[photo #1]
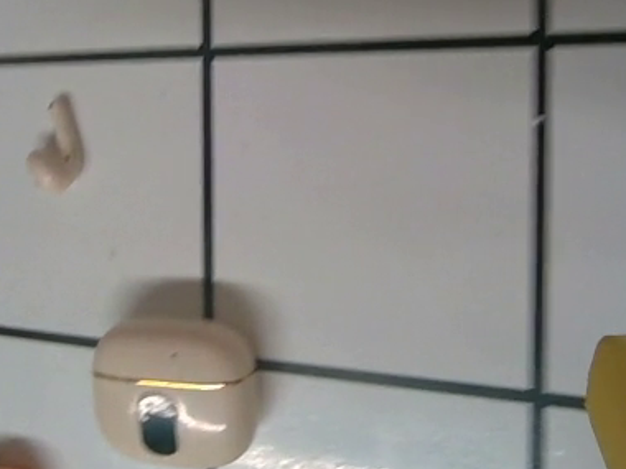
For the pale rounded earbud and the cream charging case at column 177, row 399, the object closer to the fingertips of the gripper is the cream charging case.
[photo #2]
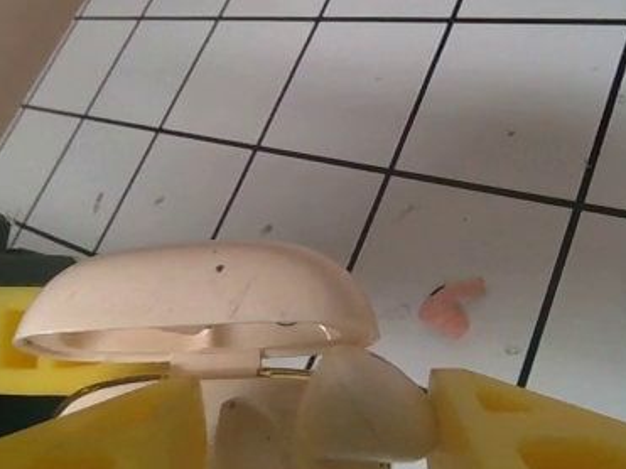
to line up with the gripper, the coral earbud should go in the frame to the left.
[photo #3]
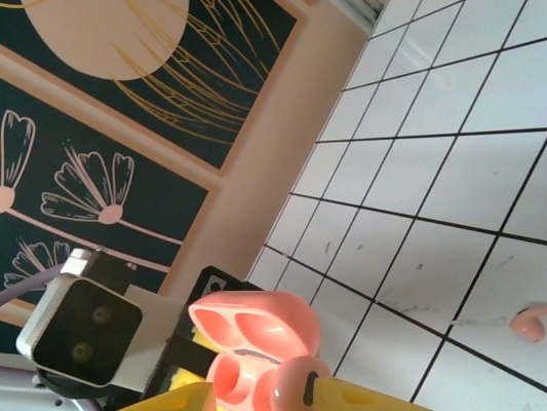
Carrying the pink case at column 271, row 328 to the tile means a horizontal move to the right in the frame.
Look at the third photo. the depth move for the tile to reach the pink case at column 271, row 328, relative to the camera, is closer
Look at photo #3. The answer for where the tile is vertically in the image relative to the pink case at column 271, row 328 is up.
